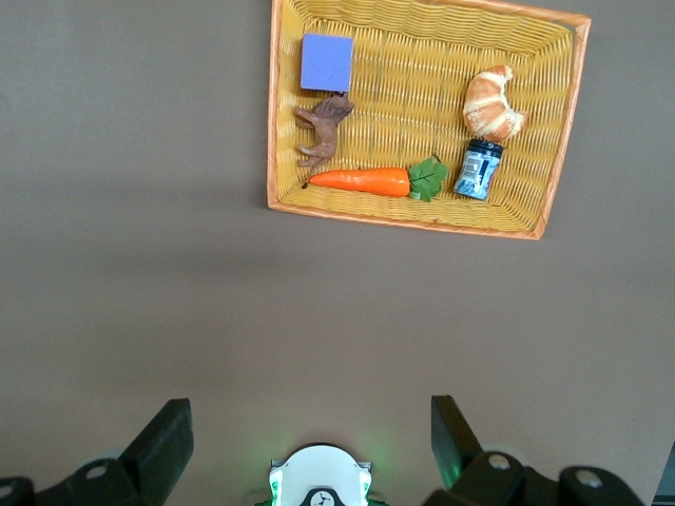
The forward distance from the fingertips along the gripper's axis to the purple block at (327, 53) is 36.1 cm.
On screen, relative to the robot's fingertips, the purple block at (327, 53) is higher.
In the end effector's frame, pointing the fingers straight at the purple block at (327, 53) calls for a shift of 0.1 cm left and 26.4 cm up.
